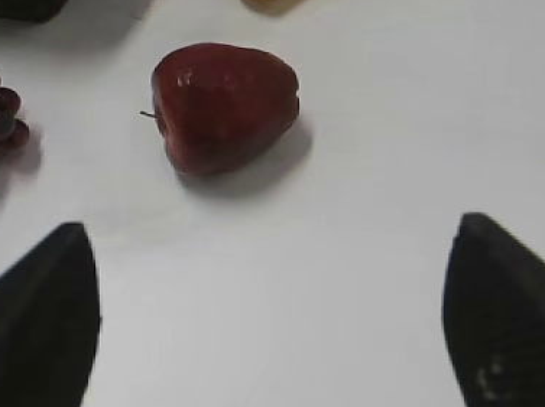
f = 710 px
- farther of pixel column 46, row 38 and pixel column 380, row 156: Pixel column 46, row 38
- pixel column 213, row 276 vs pixel column 406, row 104 farther: Pixel column 406, row 104
- pixel column 136, row 305 depth (from camera): 15.2 inches
- depth of pixel column 414, row 290: 15.0 inches
- depth at pixel column 395, row 207: 16.1 inches
